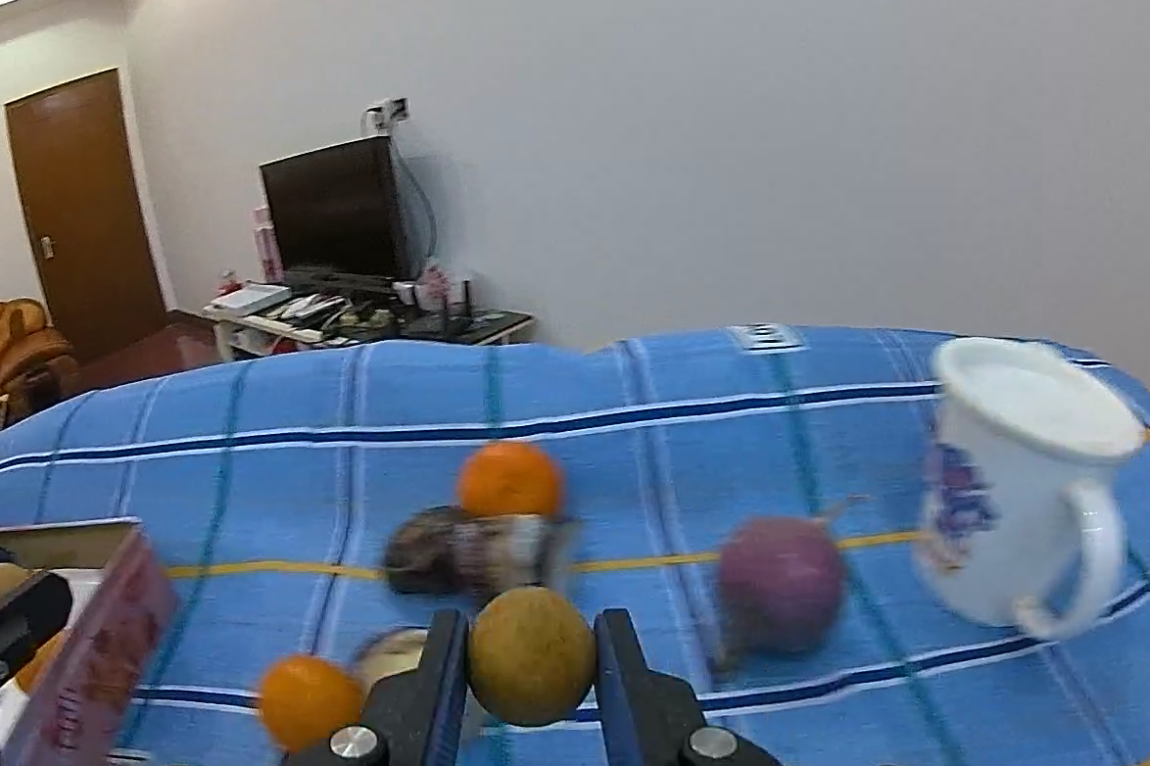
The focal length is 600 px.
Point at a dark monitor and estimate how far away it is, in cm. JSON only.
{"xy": [334, 202], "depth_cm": 170.8}
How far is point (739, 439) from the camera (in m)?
0.285
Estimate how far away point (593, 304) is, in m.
1.443
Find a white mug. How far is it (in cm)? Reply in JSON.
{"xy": [1031, 445], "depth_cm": 15.2}
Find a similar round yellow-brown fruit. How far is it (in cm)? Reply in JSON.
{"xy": [530, 644], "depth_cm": 11.1}
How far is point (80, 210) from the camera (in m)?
2.999
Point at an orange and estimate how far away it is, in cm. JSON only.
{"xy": [503, 475], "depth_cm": 26.4}
